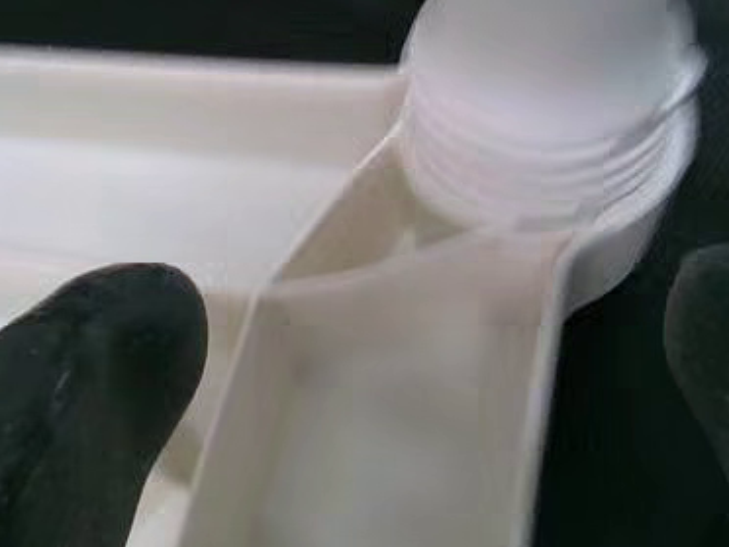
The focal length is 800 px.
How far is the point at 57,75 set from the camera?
0.201 m

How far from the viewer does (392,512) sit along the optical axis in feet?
0.486

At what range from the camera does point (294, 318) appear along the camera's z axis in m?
0.155

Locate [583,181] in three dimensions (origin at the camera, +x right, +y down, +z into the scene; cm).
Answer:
(3.8, -1.6, 13.8)

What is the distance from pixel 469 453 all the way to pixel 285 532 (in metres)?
0.037

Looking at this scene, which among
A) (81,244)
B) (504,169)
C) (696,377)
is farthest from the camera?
(81,244)

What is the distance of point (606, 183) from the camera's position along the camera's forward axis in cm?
13.9

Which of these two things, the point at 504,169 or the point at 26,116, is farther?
the point at 26,116

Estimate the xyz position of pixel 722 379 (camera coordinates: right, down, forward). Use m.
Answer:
(0.041, 0.012, 0.091)

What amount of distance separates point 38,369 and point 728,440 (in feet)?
0.238

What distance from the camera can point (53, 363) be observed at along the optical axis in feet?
0.227

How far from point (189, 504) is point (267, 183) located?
0.071 metres

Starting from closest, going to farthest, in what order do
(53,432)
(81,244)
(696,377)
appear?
(53,432) < (696,377) < (81,244)

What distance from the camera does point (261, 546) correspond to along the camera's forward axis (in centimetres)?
15.1

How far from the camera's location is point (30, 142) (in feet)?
0.660

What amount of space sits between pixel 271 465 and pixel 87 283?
0.249 ft

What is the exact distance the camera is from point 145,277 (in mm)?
93

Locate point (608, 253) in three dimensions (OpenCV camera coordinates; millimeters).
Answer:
(45, -4, 147)

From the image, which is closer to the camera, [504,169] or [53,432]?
[53,432]

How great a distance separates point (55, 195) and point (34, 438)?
143 mm

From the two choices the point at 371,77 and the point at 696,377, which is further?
the point at 371,77

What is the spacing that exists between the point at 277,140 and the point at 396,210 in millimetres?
37

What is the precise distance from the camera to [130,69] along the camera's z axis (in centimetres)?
19.3
